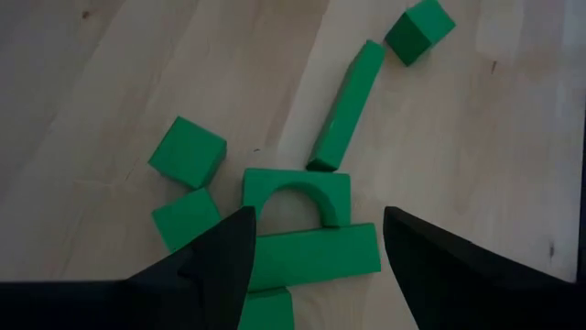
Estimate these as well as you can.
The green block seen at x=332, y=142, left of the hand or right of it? Right, I think.
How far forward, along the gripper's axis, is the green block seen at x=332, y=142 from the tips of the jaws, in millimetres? Something like 81 mm.
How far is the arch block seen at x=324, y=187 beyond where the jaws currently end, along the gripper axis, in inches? I'd say 2.2 in.
